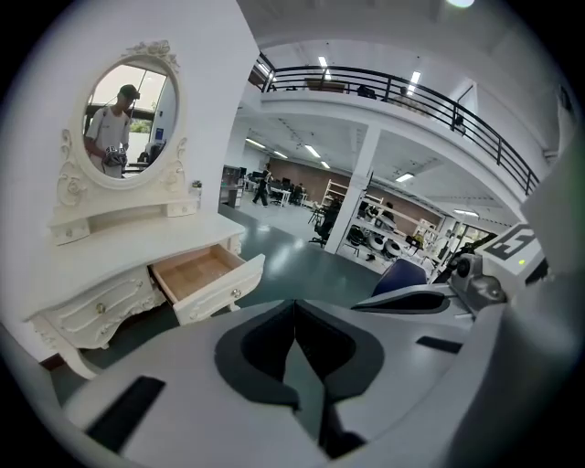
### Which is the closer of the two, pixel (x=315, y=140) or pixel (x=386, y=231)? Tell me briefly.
Pixel (x=386, y=231) is closer.

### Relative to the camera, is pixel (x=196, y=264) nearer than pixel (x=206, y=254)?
Yep.

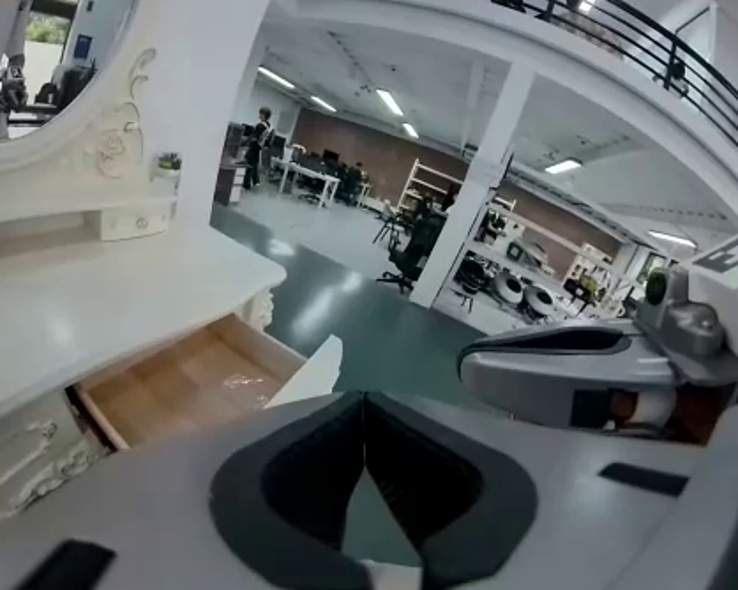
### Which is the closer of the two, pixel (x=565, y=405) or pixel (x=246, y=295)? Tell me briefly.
Pixel (x=565, y=405) is closer.

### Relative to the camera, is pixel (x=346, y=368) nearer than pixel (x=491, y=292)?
Yep.

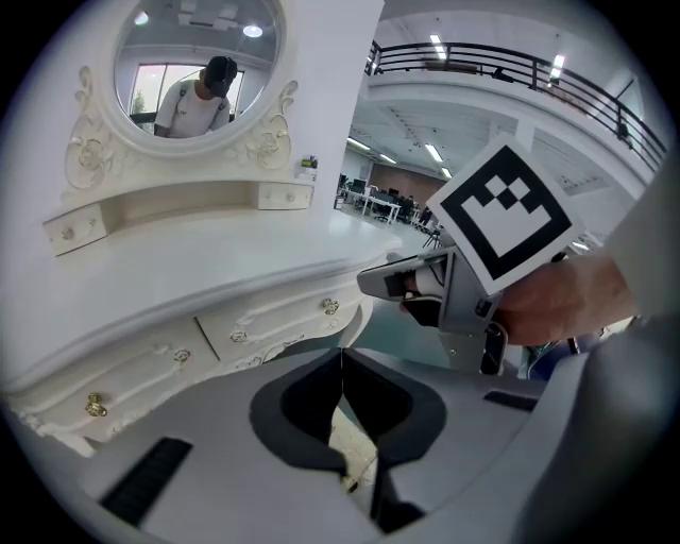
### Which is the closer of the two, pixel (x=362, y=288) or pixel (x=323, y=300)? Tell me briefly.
Pixel (x=362, y=288) is closer.

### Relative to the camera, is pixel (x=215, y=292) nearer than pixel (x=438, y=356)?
Yep.

